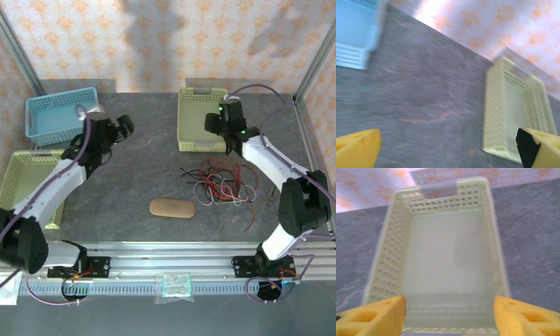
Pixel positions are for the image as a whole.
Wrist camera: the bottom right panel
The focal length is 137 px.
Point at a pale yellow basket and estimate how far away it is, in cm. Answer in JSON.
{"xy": [392, 255], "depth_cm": 27.4}
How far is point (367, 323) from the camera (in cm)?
5.9
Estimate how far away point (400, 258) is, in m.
0.301
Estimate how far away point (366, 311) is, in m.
0.070
